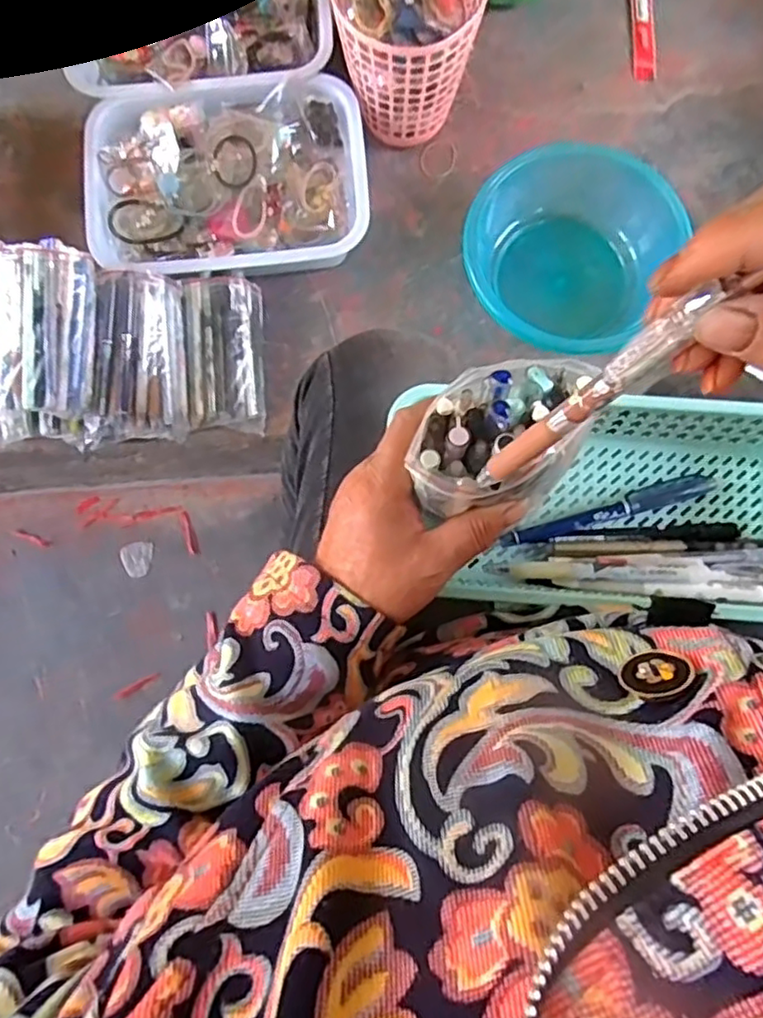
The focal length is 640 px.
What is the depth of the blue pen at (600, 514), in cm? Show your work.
Edge pixels: (501, 542), (713, 480)
Real size across the view ≈ 14.3 cm
Apparent size = sqrt((713 - 501)^2 + (542 - 480)^2) = 221 px
Depth = focal length * real size / apparent size = 640 * 14.3 / 221 = 41.4 cm
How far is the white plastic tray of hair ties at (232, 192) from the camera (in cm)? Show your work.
Edge pixels: (83, 175), (368, 175)
Real size across the view ≈ 30.9 cm
Apparent size = 368 - 83 = 285 px
Depth = focal length * real size / apparent size = 640 * 30.9 / 285 = 69.4 cm
